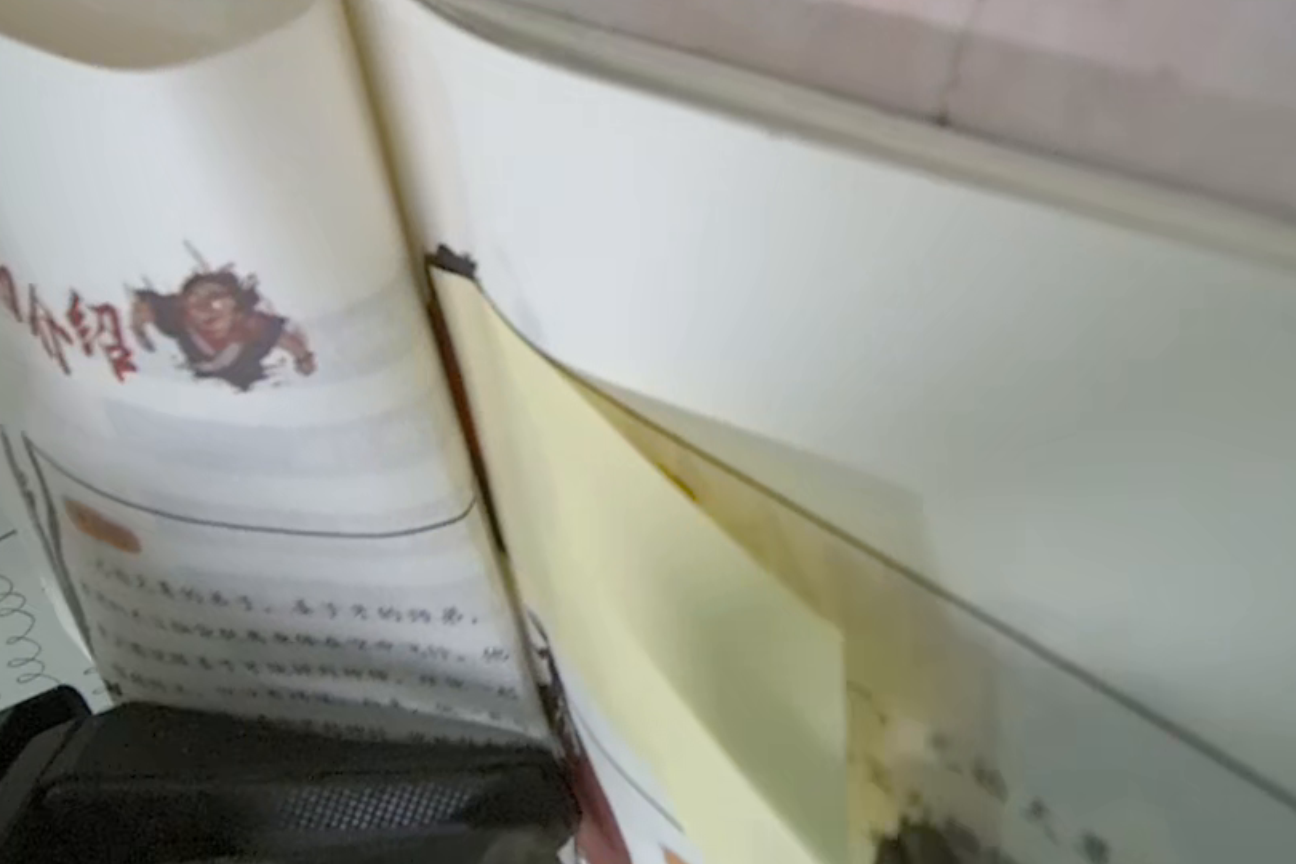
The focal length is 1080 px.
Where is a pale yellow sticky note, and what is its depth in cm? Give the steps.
Location: (712, 666)
Opposite edges: (436, 277), (847, 860)
Apparent span = √((847 − 436)² + (860 − 277)²) = 713 px
True span ≈ 7.9 cm
Distance = focal length × true span / apparent span = 1080 × 7.9 / 713 = 12.0 cm
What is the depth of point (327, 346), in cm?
12.9
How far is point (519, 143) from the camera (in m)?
0.109
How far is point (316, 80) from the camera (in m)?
0.117
